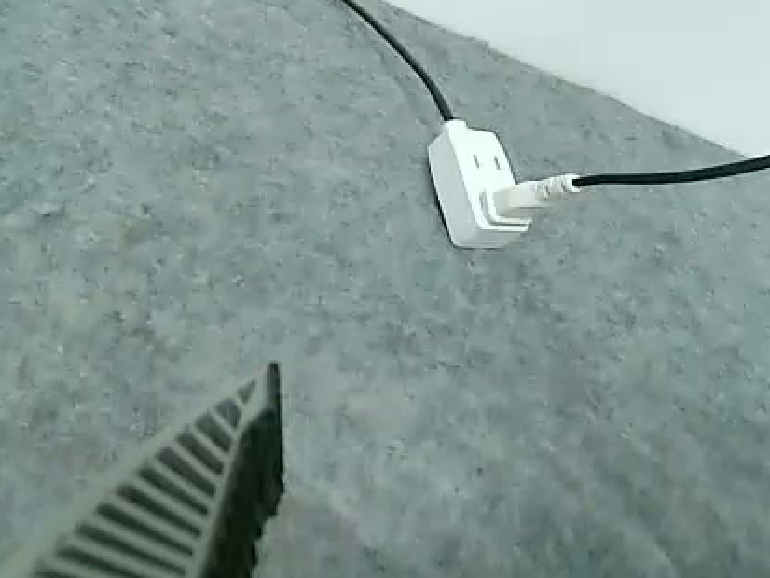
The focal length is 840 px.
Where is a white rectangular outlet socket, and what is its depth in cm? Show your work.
Position in the image: (468, 161)
Edge pixels: (453, 122), (495, 247)
Size in pixels = √((495 − 453)² + (247 − 122)²) = 132 px
Real size ≈ 5.7 cm
Distance = focal length × real size ÷ size in pixels = 840 × 5.7 ÷ 132 = 36.3 cm
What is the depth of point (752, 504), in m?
0.332
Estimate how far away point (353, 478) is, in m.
0.247
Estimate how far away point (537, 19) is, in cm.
49.2
